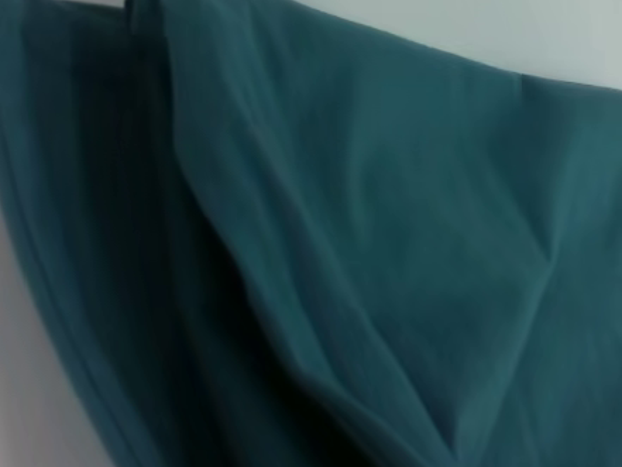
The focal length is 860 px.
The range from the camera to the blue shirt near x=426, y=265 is 0.27 metres.
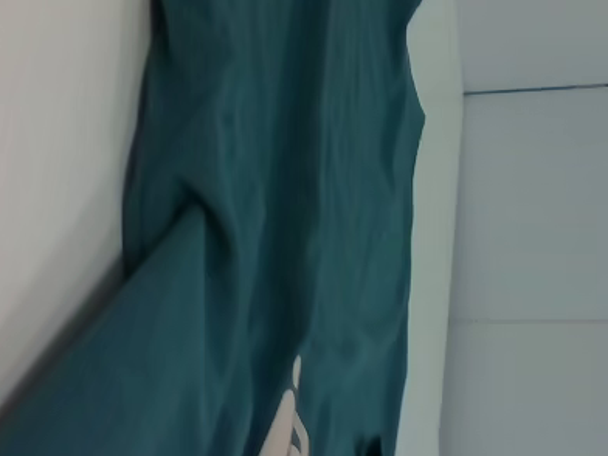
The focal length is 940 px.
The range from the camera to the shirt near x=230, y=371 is 0.31 metres.
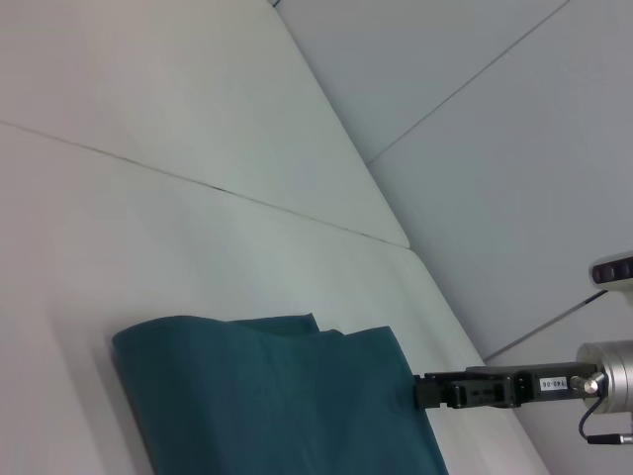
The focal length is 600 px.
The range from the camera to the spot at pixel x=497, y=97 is 0.95 metres.
